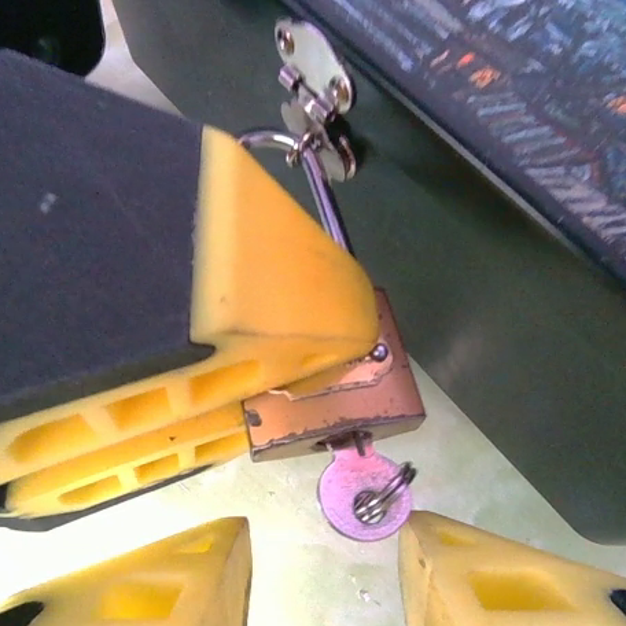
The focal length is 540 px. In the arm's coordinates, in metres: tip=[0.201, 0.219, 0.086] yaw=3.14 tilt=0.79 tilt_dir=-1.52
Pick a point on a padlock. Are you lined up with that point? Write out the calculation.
Padlock: pixel (338, 409)
Where the gripper would land if lowered vertically: (338, 535)
Offset right in the image ≈ 0.004 m
Offset up in the image ≈ 0.020 m
Image right, in the arm's axes = (cos(yaw), sin(yaw)) = (cos(3.14), sin(3.14)) = (-1.000, 0.002)
Image up, in the arm's axes = (-sin(yaw), cos(yaw)) = (-0.002, -1.000)
Move = offset right × image right + offset up × image up = 0.004 × (-1.000, 0.002) + 0.020 × (-0.002, -1.000) = (-0.004, -0.020) m
Goal = tip + move = (0.201, 0.219) + (-0.004, -0.020) = (0.197, 0.199) m
Length of the move = √((-0.004)² + (-0.020)²) = 0.02040 m
Lined up (within 0.02 m)? 0.02040 ≥ 0.02, so no
